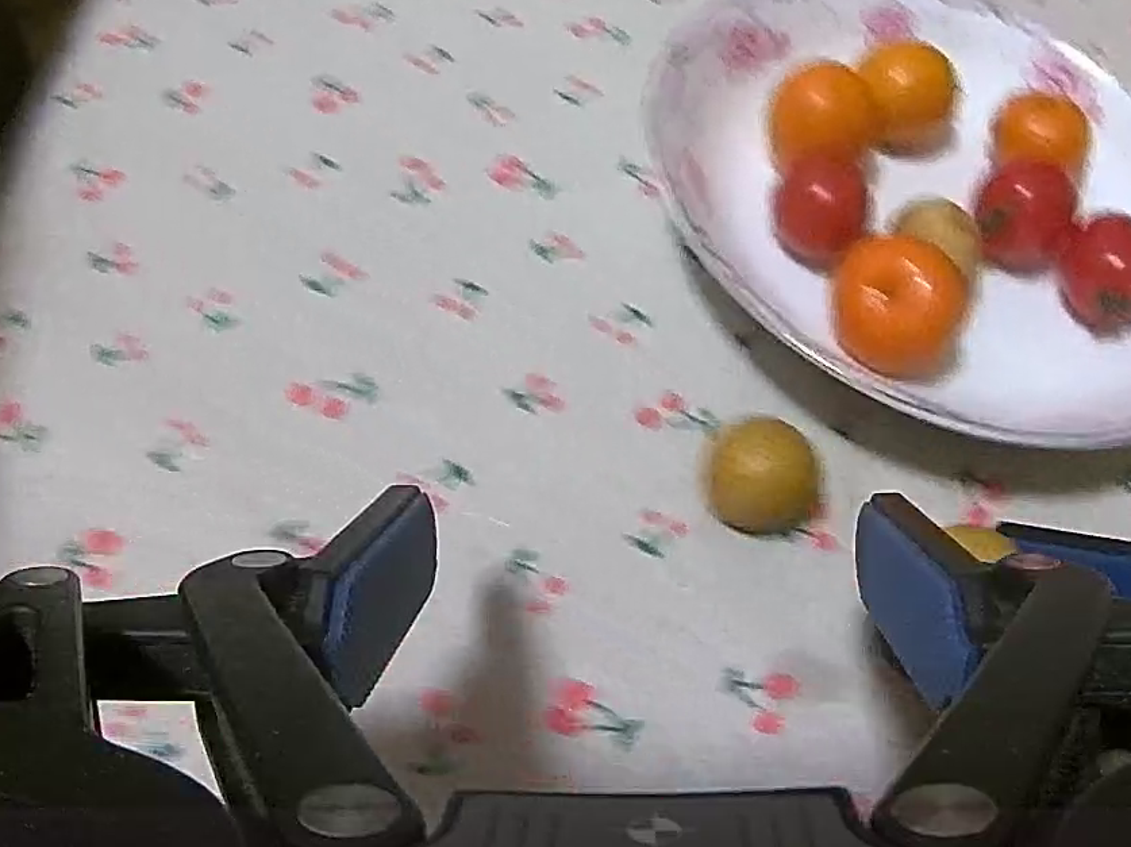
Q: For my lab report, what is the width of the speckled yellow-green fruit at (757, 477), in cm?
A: 2.5 centimetres
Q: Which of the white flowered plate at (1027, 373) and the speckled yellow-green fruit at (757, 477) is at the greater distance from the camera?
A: the white flowered plate
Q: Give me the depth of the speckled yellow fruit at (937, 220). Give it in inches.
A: 9.9 inches
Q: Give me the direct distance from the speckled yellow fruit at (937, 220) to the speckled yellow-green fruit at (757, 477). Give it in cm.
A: 8.6 centimetres
